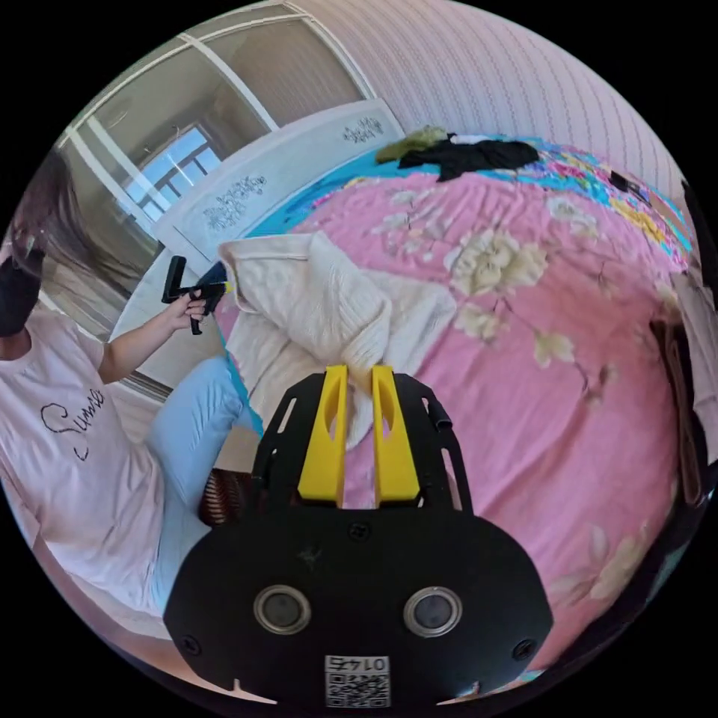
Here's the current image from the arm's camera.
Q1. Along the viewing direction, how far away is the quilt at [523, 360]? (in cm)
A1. 22.0

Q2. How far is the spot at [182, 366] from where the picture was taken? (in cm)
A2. 154.7

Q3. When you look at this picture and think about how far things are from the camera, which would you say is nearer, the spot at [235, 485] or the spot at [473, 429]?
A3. spot at [473, 429]

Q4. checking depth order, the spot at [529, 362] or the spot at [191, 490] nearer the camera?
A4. spot at [529, 362]

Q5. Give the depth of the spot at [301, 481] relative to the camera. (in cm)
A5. 6.1

